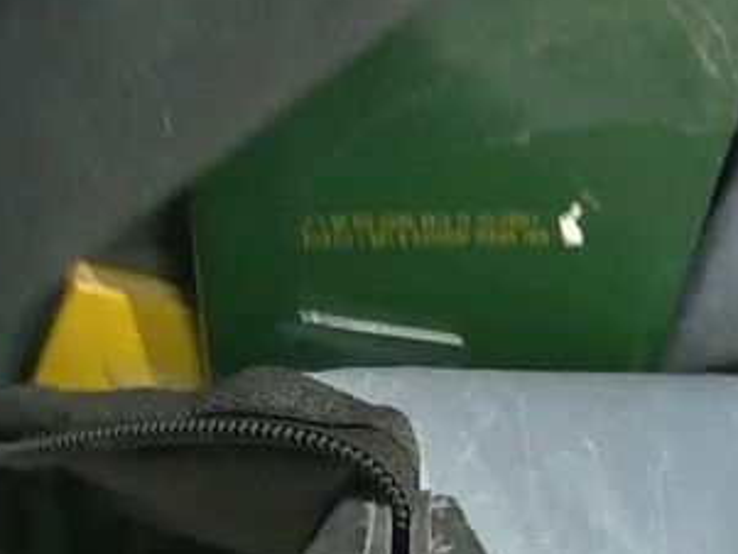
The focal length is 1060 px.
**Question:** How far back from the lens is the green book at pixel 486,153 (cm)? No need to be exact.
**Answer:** 29 centimeters or so.

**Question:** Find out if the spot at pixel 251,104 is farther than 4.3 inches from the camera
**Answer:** Yes

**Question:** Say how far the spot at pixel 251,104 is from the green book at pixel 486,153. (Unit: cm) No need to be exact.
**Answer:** 10 centimeters

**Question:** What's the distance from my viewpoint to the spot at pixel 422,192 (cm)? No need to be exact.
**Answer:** That's 29 centimeters.

